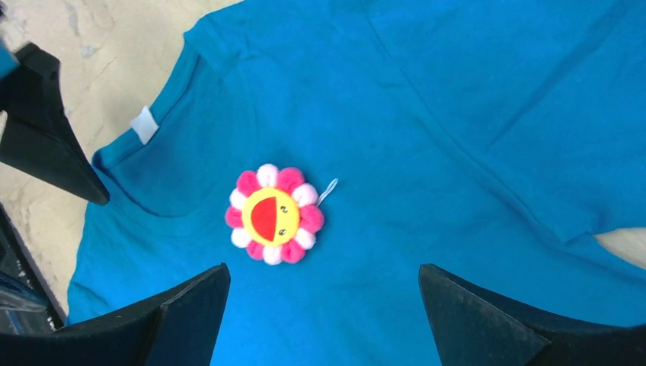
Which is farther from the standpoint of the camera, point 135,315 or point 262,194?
point 262,194

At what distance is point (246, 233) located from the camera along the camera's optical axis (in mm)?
230

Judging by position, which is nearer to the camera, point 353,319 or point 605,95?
point 605,95

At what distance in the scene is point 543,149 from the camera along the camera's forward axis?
0.570ft

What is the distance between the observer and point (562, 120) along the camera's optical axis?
0.556 feet

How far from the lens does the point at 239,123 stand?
252 millimetres

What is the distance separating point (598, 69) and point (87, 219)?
0.432 metres

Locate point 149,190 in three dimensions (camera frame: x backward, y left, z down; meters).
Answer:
(-0.297, 0.162, 0.003)

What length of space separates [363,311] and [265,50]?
0.638 feet

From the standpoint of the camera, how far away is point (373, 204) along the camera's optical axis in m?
0.213

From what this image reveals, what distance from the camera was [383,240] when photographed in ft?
0.697

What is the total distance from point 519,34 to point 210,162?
226mm

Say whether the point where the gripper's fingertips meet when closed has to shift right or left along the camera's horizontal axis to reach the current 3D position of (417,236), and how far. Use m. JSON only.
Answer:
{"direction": "right", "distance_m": 0.057}

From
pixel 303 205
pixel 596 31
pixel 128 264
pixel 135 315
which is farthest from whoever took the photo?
pixel 128 264

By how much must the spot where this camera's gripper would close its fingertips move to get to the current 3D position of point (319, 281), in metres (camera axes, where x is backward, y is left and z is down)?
(-0.086, 0.004, 0.030)

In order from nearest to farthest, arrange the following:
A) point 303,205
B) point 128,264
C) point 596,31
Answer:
point 596,31, point 303,205, point 128,264

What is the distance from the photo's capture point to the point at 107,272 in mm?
330

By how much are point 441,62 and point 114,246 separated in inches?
13.13

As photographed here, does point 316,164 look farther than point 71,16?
No

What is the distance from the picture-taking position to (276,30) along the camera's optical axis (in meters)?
0.233

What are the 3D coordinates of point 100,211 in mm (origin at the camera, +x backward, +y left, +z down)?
(-324, 227, 24)

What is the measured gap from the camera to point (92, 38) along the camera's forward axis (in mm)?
319

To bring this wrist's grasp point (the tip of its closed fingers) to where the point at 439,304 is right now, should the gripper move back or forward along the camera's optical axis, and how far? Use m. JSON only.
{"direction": "back", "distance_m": 0.025}

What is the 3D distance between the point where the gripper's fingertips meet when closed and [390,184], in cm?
8.3

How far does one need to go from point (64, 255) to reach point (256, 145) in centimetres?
29.0

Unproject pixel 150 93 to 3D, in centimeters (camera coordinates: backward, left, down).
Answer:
(-29.1, 15.9, -8.3)

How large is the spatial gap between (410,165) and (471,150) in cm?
3.6
